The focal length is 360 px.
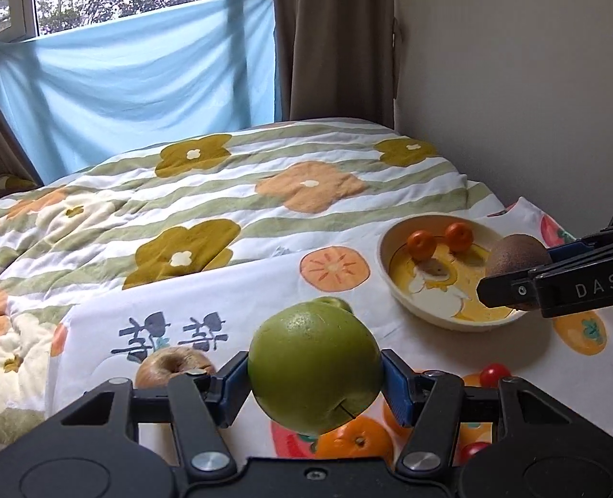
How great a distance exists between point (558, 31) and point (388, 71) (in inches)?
33.84

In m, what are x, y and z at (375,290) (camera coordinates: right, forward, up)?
(0.079, 0.406, -0.047)

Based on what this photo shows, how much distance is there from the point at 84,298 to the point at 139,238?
0.218m

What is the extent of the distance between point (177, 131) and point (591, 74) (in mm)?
1596

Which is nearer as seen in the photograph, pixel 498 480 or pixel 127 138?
pixel 498 480

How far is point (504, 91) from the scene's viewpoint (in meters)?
0.944

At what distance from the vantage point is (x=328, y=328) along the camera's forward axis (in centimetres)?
12.2

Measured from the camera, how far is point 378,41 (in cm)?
138.2

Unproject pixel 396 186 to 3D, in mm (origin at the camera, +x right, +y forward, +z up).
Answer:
(251, 980, 178)

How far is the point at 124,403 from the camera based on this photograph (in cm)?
7.9

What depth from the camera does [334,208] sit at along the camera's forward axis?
0.902 m

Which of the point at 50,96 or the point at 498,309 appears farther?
the point at 50,96

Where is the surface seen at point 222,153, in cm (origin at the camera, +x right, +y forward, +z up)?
(-28.4, 117.2, 32.7)

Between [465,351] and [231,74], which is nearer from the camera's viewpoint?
[465,351]

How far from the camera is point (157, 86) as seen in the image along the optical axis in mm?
1375

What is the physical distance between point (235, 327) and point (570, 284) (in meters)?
0.316

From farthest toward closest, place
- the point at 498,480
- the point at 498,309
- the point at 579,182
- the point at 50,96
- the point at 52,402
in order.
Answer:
1. the point at 50,96
2. the point at 579,182
3. the point at 498,309
4. the point at 52,402
5. the point at 498,480

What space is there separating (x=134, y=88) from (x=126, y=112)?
0.117 m

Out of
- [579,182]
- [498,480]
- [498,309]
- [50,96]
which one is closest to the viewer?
[498,480]

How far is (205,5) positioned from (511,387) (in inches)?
65.91

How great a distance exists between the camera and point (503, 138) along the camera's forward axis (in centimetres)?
101.7

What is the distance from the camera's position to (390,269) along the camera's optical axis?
42.0cm

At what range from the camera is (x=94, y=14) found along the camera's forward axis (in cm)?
108.5
